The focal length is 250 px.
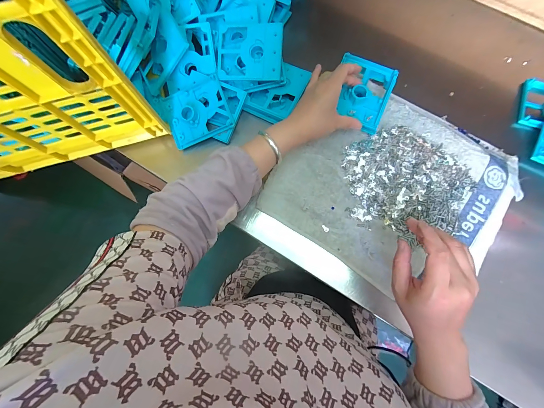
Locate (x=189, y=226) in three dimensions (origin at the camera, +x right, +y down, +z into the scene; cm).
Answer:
(-10.0, 2.7, 30.3)

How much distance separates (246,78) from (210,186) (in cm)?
24.1

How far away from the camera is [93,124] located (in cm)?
39.8

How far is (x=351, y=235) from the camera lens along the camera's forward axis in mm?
411

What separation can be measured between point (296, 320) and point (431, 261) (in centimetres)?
15.2

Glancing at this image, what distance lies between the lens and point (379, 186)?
416mm

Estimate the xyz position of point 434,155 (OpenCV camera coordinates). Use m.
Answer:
(0.274, -0.082, 0.421)

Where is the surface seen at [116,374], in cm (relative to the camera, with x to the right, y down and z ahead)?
(-9.7, 10.7, 15.6)

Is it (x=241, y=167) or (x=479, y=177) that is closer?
(x=241, y=167)

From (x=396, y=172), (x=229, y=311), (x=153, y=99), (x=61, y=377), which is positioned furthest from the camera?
(x=153, y=99)

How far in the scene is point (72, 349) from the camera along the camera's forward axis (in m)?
0.146

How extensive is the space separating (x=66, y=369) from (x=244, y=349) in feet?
0.413

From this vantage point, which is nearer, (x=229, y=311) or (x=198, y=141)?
(x=229, y=311)

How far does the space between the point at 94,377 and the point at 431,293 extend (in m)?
0.285

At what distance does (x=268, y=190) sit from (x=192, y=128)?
7.14 inches

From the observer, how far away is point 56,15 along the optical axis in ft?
0.779

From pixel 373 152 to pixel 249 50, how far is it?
0.924ft

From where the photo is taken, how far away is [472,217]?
408mm

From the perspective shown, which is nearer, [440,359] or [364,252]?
[440,359]

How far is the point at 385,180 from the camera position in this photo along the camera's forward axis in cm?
41.4

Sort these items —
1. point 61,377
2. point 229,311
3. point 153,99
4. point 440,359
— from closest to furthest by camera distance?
point 61,377 < point 229,311 < point 440,359 < point 153,99

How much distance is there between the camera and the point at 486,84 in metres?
0.487

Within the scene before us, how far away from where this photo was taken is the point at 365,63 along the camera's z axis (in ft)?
1.442
